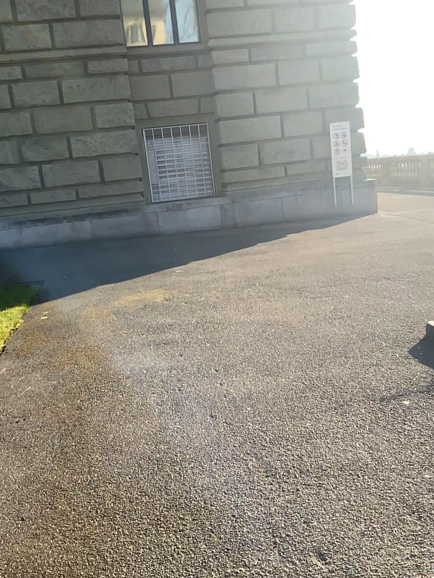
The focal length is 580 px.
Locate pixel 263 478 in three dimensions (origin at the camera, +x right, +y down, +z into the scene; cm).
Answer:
(21, 85, 259)

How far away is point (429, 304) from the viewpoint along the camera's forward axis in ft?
15.8

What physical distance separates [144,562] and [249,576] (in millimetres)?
400

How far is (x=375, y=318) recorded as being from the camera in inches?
181

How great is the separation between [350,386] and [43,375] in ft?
6.90

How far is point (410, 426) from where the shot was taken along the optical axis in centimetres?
290

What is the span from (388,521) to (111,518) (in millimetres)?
1114

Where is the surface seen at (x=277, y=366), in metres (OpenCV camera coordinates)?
(0.40, 0.52, 3.81)

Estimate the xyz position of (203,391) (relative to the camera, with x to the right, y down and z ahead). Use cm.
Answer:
(-8, 63, 354)

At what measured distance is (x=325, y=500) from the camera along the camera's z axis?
2402 mm

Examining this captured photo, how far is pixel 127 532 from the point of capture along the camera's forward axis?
2.32m

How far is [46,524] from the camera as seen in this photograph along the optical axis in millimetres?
2421

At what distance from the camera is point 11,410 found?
11.6 ft

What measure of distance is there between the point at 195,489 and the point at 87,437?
81 centimetres

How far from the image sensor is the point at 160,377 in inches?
150

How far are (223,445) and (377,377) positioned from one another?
3.80 ft

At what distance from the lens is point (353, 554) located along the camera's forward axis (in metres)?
2.09
